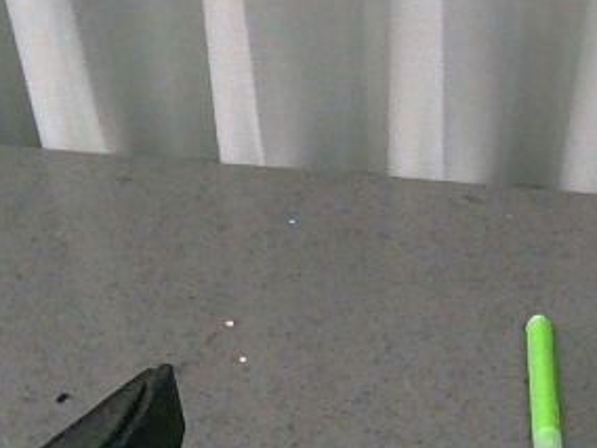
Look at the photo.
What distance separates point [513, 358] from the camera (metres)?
0.495 metres from the camera.
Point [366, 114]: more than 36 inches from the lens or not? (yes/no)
No
